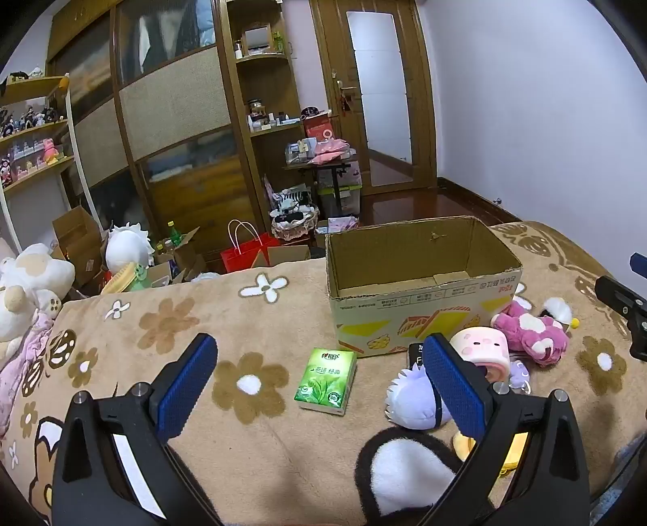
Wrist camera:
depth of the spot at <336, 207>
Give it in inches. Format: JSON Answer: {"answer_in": 60.5}
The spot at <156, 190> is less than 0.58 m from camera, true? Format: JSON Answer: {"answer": false}
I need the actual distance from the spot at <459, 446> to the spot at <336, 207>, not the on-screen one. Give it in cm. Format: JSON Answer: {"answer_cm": 147.3}
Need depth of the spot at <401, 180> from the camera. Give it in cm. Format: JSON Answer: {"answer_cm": 207.1}
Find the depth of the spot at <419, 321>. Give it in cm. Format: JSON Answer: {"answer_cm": 26.4}
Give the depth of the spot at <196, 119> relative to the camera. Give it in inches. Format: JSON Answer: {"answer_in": 40.4}
